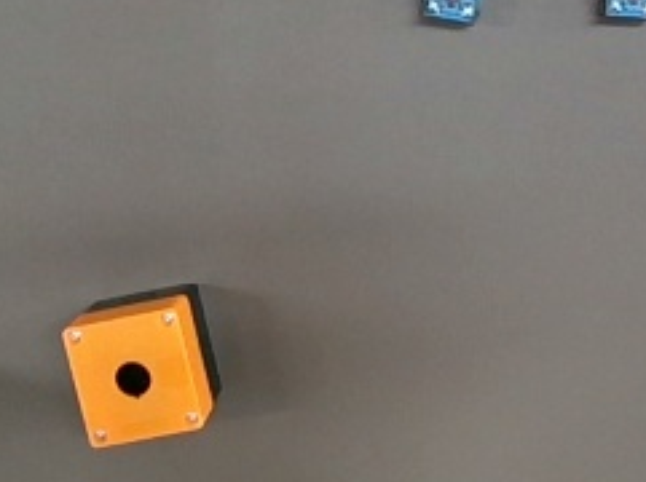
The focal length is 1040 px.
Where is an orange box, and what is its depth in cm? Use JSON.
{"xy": [140, 360], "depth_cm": 62.5}
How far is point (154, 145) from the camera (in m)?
0.672
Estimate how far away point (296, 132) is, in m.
0.670
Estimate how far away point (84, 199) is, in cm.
67.6
